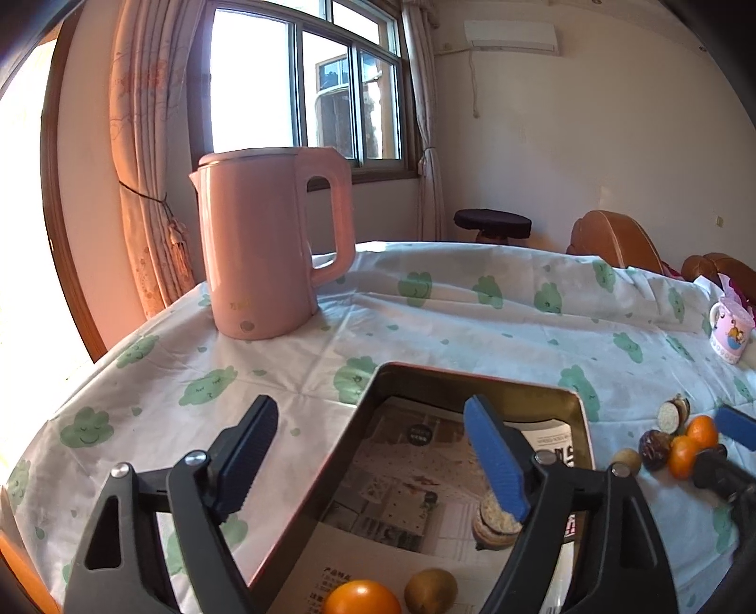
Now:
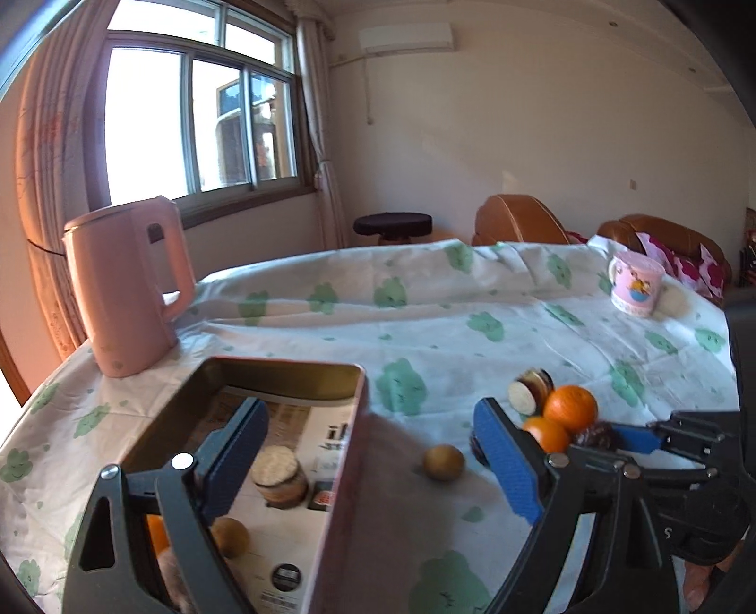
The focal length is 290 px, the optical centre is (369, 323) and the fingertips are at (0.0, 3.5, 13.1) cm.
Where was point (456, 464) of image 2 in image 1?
[638, 466]
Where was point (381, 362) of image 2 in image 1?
[559, 366]
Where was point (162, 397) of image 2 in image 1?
[319, 372]
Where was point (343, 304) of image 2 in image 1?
[509, 301]
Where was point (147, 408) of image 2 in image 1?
[298, 383]
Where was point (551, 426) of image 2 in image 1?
[693, 443]
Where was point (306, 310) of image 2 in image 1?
[474, 300]
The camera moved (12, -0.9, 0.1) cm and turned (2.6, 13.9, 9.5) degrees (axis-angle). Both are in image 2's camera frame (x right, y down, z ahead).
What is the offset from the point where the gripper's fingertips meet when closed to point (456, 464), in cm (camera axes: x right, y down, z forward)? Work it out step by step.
In image 1: (638, 466)
Lens distortion: too large to triangulate
Estimated depth ~ 16.0 cm
Right of the camera ~ 5.4 cm
Down from the camera ~ 8.8 cm
From the fingertips = (right, down, depth) - fingertips = (5.4, 8.8, 16.0) - (0.0, 3.5, 13.1) = (5.4, 5.3, 2.9) cm
Would closing now pinch that exact spot? no
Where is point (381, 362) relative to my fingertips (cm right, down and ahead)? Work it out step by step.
In image 1: (559, 366)
Lens distortion: too large to triangulate
Estimated depth ~ 27.9 cm
Right of the camera = (x - centre x) * depth / focal length = (381 - 369) * 27.9 / 290 = 1.2 cm
Down from the camera = (y - centre y) * depth / focal length = (362 - 323) * 27.9 / 290 = 3.8 cm
From the fingertips = (right, down, depth) - fingertips = (1.2, 3.8, 27.9) - (0.0, 3.5, 13.1) = (1.2, 0.3, 14.8) cm
Would closing now pinch that exact spot? no
